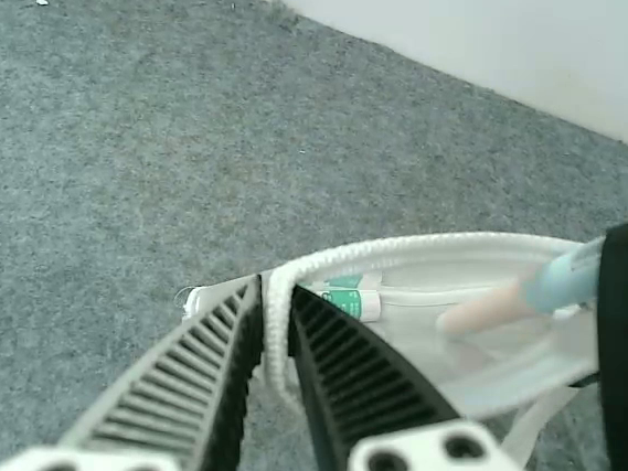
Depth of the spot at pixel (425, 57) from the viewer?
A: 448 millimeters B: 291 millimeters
A: 448 millimeters

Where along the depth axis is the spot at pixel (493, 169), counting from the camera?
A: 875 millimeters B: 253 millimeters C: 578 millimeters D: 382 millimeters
D: 382 millimeters

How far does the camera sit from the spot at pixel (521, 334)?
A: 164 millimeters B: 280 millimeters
A: 164 millimeters

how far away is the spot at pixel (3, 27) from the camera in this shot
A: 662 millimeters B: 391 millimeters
B: 391 millimeters

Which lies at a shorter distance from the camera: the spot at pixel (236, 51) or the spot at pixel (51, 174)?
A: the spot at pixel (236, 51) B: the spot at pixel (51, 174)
B: the spot at pixel (51, 174)

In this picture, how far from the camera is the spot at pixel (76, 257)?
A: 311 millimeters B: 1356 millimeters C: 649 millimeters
A: 311 millimeters

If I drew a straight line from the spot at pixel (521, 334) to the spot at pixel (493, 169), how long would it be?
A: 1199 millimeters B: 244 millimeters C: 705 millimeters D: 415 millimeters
B: 244 millimeters

